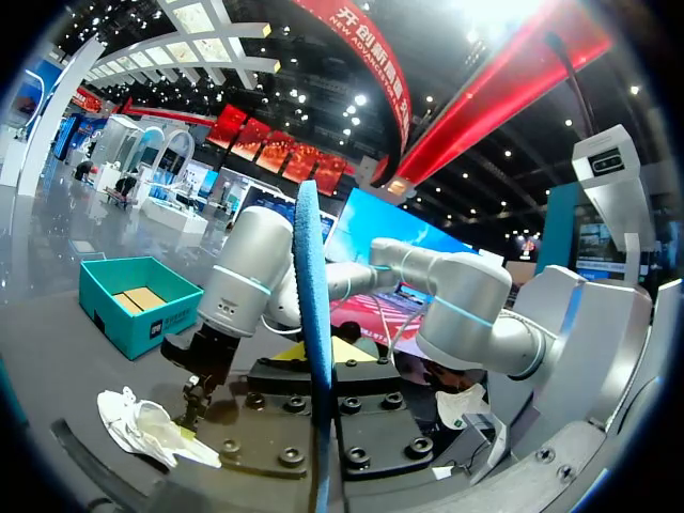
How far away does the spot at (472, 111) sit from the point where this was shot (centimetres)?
304.0

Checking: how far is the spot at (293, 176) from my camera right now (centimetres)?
676.9

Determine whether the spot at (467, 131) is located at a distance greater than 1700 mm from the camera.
yes

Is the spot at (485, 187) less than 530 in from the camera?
yes

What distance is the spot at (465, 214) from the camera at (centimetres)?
708.3

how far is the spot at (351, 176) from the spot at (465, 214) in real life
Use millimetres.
4326

